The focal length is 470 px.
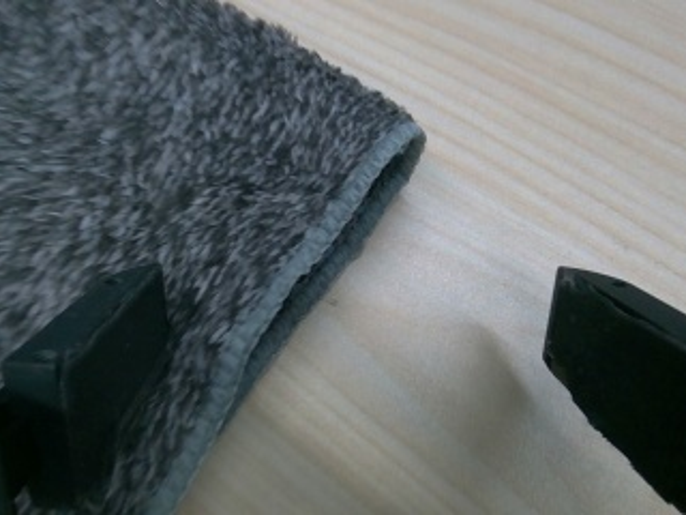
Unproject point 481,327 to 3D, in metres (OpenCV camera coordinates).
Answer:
(0.033, 0.017, 0.115)

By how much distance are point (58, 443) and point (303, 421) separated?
55 millimetres

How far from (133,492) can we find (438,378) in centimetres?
6.7

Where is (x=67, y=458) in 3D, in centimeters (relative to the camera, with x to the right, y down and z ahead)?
(-3.7, 2.7, 5.9)

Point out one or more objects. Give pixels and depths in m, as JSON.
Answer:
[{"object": "towel", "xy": [73, 162], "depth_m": 0.101}]

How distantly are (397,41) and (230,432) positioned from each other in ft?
0.408

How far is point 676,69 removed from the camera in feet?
0.493

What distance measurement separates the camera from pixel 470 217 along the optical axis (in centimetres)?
12.6

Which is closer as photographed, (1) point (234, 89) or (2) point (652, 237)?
(1) point (234, 89)

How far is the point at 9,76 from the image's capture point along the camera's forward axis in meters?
0.110

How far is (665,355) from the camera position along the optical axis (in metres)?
0.067

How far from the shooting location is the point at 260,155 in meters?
0.097

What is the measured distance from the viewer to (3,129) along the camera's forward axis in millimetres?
104

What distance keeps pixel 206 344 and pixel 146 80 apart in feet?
0.225

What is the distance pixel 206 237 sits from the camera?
0.300 feet

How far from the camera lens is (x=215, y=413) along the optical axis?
0.256ft

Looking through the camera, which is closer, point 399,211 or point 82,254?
point 82,254
